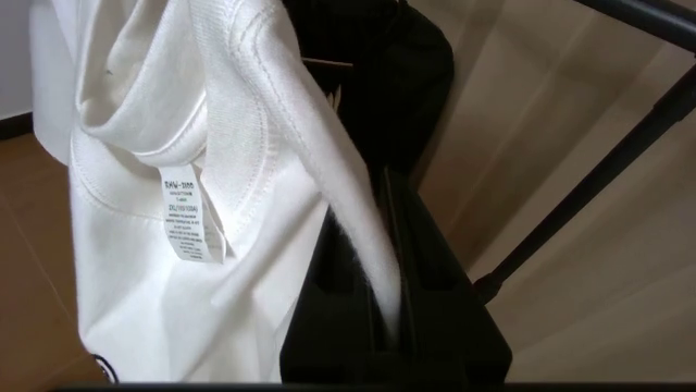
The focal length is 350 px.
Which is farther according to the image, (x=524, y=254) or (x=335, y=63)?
(x=335, y=63)

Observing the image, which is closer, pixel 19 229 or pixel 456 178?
pixel 456 178

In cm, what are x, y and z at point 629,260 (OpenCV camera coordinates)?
(50.9, 11.5, 62.6)

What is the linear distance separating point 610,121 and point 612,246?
24.6cm

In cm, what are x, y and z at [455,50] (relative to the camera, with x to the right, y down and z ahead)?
(20.9, -28.3, 67.5)

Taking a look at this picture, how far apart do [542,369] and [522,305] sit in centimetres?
19.6

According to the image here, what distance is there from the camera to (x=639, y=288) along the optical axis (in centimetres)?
63.2

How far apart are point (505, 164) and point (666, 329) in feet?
1.345

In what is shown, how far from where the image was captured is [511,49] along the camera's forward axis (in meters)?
0.606

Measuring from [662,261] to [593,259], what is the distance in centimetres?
10.9

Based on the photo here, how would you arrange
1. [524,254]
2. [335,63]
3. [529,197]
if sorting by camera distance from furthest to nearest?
[529,197]
[335,63]
[524,254]

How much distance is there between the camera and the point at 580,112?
0.570 m

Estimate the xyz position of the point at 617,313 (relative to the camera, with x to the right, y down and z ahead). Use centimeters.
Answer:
(53.4, 23.0, 68.5)

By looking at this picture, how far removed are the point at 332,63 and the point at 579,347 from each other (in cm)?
81.8

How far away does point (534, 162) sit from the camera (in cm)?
66.7

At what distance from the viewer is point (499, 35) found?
1.995ft

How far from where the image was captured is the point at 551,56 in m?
0.567

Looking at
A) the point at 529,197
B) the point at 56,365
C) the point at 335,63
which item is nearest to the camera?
the point at 335,63

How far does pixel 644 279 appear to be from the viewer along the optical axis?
2.031ft

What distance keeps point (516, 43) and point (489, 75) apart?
0.240ft

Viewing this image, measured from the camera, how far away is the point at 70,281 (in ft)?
3.784

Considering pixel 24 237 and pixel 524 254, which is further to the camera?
pixel 24 237

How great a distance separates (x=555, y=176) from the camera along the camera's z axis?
2.104 feet
